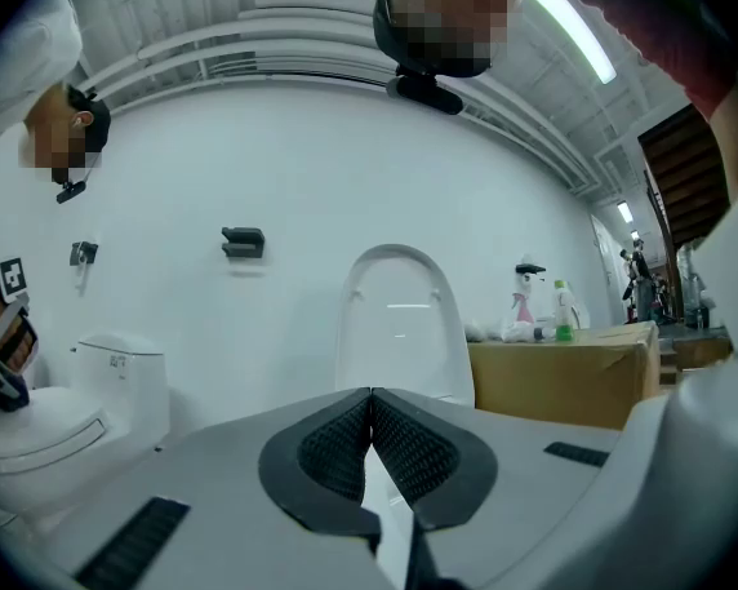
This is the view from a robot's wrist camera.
> If I'm looking through this camera, how far away is the spot at column 414, row 337? Measure in cm.
59.9 cm
> I'm trying to figure out if the spot at column 519, row 369 or the spot at column 408, row 183 is closer to the camera. Which?
the spot at column 519, row 369
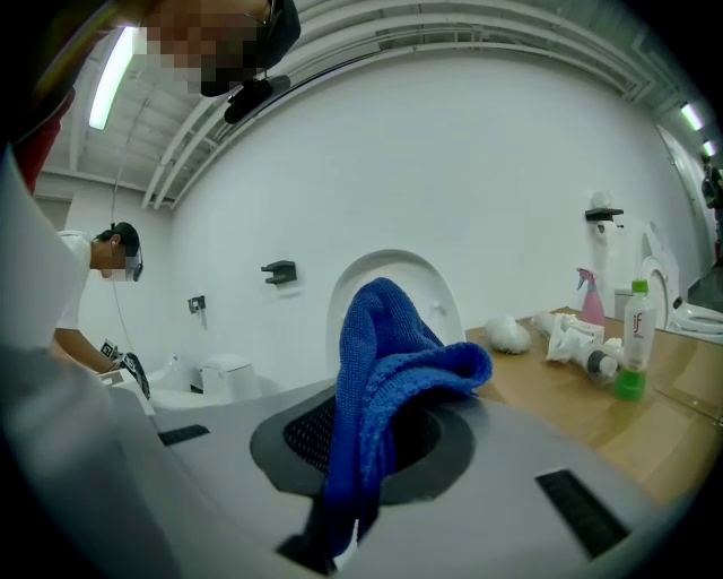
> If I'm looking through this camera, how far away is the spot at column 306, row 331? Measure in cm.
92.0 cm
> I'm trying to figure out if the spot at column 446, row 287 or the spot at column 359, row 347 is closer to the camera. Which?
the spot at column 359, row 347
